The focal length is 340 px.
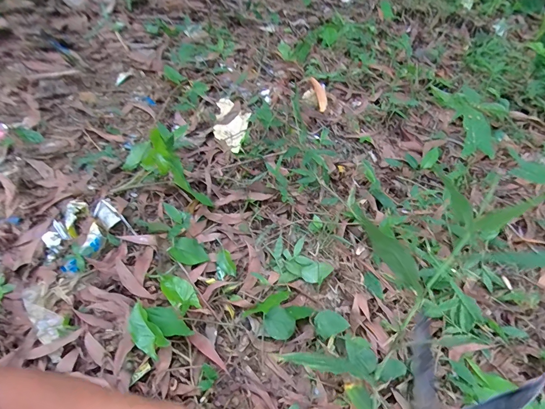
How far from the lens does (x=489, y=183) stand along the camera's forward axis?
1.025m

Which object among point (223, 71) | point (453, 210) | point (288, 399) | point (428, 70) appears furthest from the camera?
point (428, 70)

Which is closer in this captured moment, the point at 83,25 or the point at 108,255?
the point at 108,255

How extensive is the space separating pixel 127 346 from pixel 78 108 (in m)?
0.719

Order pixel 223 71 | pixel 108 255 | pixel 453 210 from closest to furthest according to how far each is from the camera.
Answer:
1. pixel 108 255
2. pixel 453 210
3. pixel 223 71

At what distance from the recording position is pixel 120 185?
800 millimetres

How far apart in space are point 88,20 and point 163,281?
1.179 metres

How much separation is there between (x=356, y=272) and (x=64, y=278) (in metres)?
0.588

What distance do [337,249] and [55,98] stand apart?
0.898 metres

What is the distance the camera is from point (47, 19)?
1.346 m

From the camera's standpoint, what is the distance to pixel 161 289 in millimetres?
644

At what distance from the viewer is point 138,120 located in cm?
98.5

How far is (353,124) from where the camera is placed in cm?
105.2

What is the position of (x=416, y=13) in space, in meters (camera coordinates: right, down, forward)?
(0.684, -0.906, 1.629)

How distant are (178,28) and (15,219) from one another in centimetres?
85.7

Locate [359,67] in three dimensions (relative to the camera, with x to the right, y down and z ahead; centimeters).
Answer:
(29.9, -47.1, 117.8)

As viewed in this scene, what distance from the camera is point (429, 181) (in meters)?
0.940

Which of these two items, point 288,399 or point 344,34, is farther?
point 344,34

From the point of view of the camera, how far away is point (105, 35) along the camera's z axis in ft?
4.031

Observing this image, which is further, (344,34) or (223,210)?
(344,34)

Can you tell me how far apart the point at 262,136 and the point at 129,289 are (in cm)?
54.5

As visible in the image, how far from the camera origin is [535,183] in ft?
3.335

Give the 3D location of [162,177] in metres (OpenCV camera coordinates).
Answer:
(-0.258, -0.063, 0.805)
